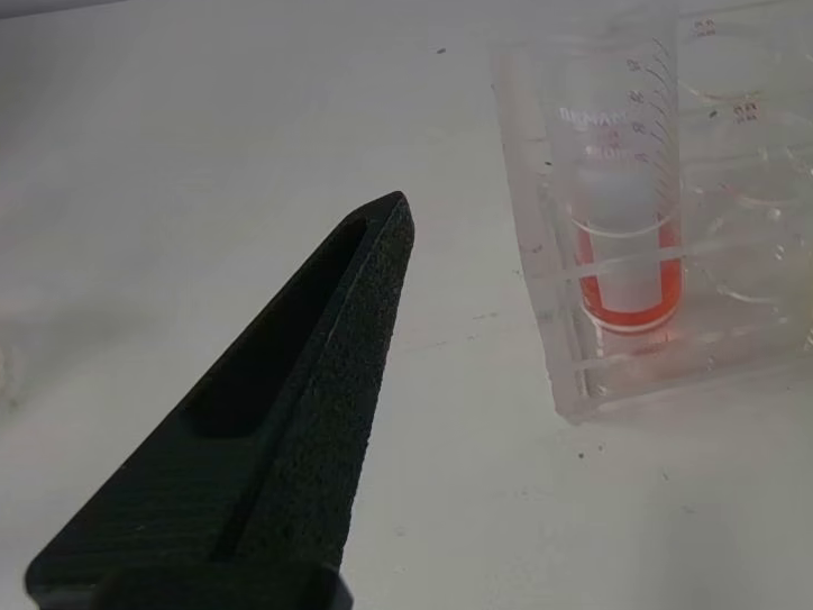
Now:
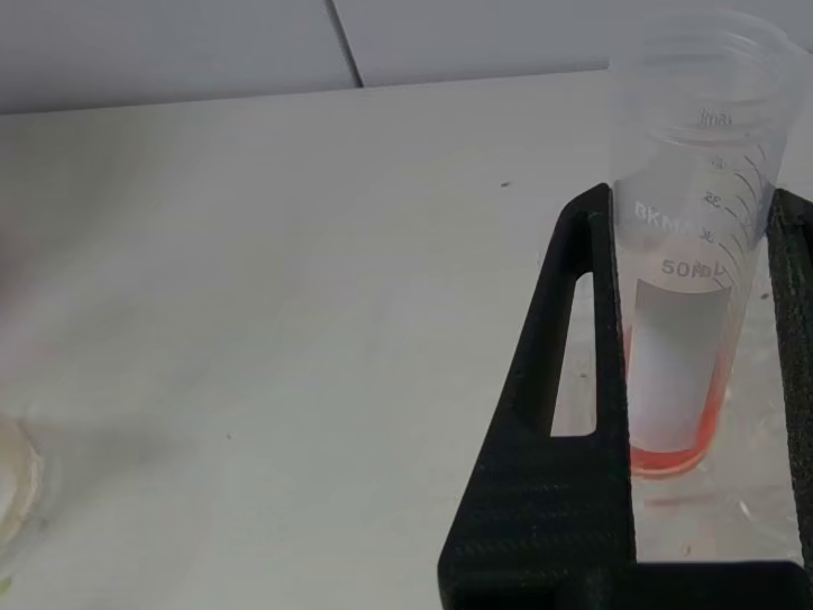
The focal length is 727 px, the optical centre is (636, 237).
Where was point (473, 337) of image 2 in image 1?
[427, 193]
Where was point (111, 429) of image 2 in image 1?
[68, 316]
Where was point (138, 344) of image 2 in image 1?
[83, 237]
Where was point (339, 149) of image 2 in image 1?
[266, 38]
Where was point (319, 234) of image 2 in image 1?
[257, 118]
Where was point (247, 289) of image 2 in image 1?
[189, 175]
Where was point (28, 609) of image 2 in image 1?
[11, 480]
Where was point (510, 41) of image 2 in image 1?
out of view
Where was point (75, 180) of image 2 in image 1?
out of view
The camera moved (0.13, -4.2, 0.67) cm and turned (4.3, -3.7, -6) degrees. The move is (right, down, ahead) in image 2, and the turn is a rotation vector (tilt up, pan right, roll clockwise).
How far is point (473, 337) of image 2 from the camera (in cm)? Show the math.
Same point in image 1: (427, 193)
Lens distortion: small
With the camera's turn undone = (427, 193) rotated by (-4.3, 3.7, 6) degrees = (480, 229)
Parallax in y = 229 − 337 = -108 px
Pixels from centre = 229 − 237 = -8 px
Depth = (focal length × move down − pixels from centre × move ahead) ÷ parallax = (727 × (-4.2) − (-8) × 0.67) ÷ (-108) = (-3053.4 − (-5.36)) ÷ (-108) = -3048.04 ÷ (-108) = 28.2 cm
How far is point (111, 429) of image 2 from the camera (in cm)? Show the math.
Same point in image 1: (68, 316)
Lens distortion: small
With the camera's turn undone = (68, 316) rotated by (-4.3, 3.7, 6) degrees = (128, 311)
Parallax in y = 311 − 429 = -118 px
Pixels from centre = 311 − 237 = 74 px
Depth = (focal length × move down − pixels from centre × move ahead) ÷ parallax = (727 × (-4.2) − 74 × 0.67) ÷ (-118) = (-3053.4 − 49.58) ÷ (-118) = -3102.98 ÷ (-118) = 26.3 cm
